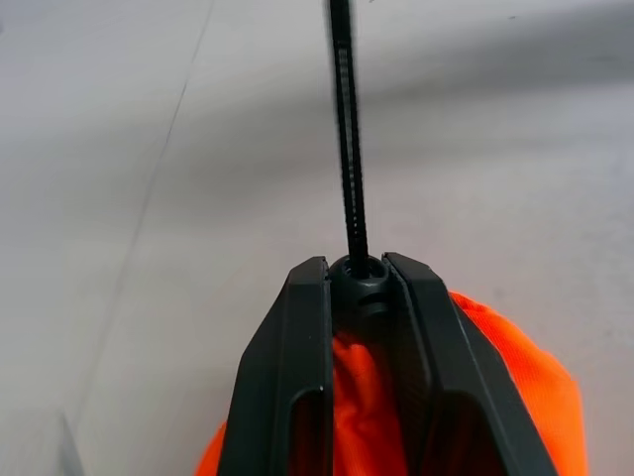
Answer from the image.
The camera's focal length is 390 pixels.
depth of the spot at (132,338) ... 15 cm
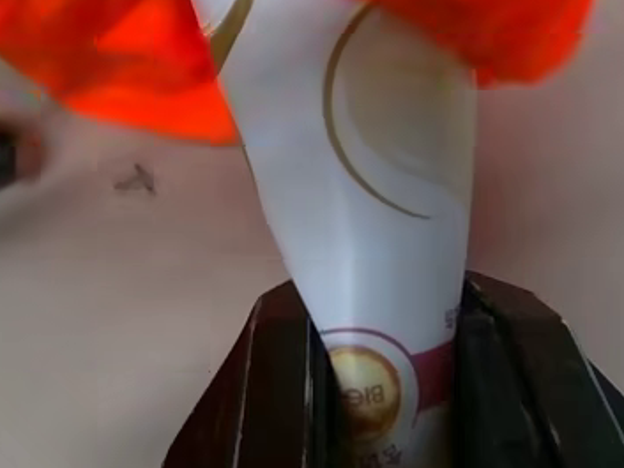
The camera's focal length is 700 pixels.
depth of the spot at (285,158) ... 7 cm
